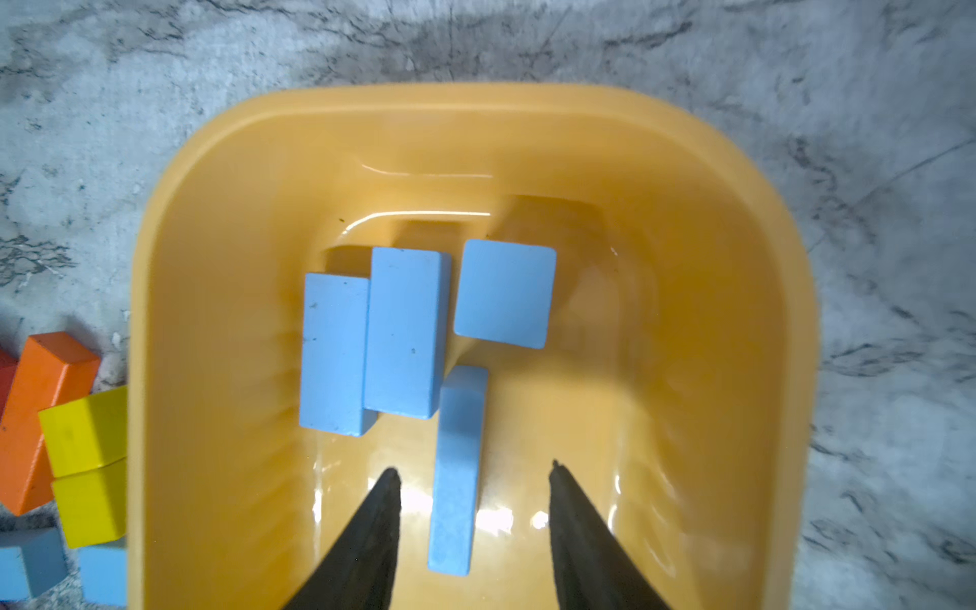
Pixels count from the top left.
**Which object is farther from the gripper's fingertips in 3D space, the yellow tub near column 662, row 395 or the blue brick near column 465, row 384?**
the yellow tub

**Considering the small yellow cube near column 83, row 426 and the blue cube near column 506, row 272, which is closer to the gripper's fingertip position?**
the blue cube

